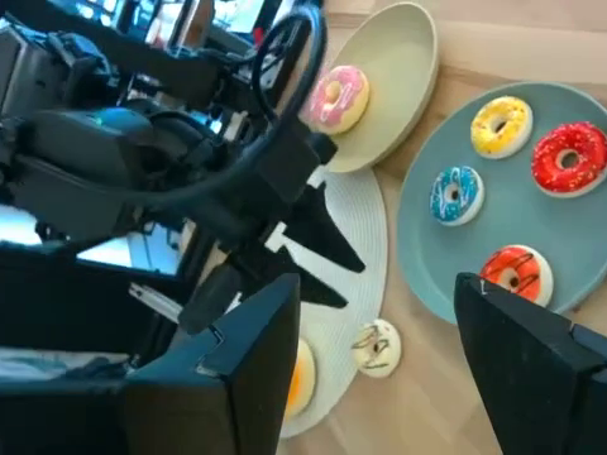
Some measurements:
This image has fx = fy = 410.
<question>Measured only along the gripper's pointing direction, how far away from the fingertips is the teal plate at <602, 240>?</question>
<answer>That'd be 13.0 cm.</answer>
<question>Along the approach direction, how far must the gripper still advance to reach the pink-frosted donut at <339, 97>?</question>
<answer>Close to 39.8 cm.</answer>
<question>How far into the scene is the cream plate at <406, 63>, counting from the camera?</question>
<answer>Maybe 44.2 cm.</answer>
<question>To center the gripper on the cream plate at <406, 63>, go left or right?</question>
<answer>Right!</answer>
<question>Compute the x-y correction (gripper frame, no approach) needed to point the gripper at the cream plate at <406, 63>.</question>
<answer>In the tool frame, pointing the fingers straight at the cream plate at <406, 63> calls for a shift of 5.3 cm right and 6.4 cm up.</answer>
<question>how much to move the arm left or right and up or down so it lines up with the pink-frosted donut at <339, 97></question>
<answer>2.0 cm left and 2.7 cm up to line up with the pink-frosted donut at <339, 97>.</answer>
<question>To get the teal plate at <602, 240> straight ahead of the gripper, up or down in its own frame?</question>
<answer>In gripper coordinates, pointing straight at the teal plate at <602, 240> requires the gripper to move down.</answer>
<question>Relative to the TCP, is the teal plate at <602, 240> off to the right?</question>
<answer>yes</answer>
